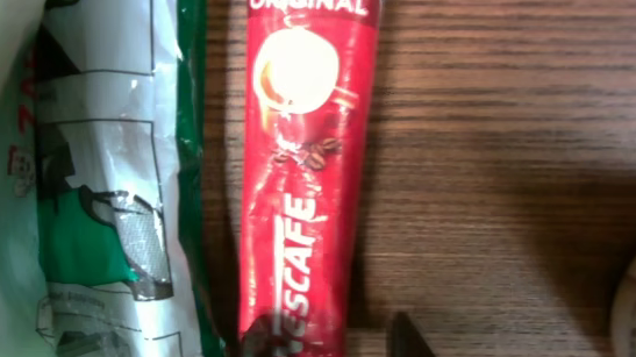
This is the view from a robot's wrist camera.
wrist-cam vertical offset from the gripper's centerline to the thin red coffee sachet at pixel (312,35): Up: 6.9 centimeters.
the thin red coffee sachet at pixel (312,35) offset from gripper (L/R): Left: 0.5 centimeters.
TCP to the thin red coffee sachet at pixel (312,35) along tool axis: 1.3 centimeters.
